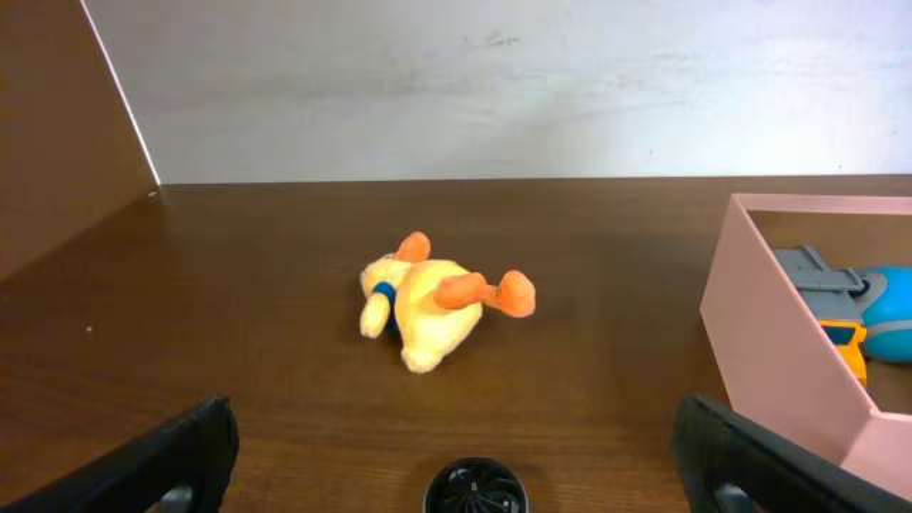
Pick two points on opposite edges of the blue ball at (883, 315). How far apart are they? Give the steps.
Real size: about 5.9 cm
Edge pixels: (883, 267), (883, 361)
Size in pixels = 361 - 267 = 94 px
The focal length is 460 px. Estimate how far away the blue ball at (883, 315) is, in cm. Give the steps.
Distance from the camera = focal length * real size / size in pixels = 460 * 5.9 / 94 = 28.9 cm
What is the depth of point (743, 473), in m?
0.07
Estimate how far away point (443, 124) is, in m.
0.60
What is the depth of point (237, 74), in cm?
60.0
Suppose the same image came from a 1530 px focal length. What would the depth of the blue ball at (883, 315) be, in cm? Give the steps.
Distance from the camera = focal length * real size / size in pixels = 1530 * 5.9 / 94 = 96.0 cm
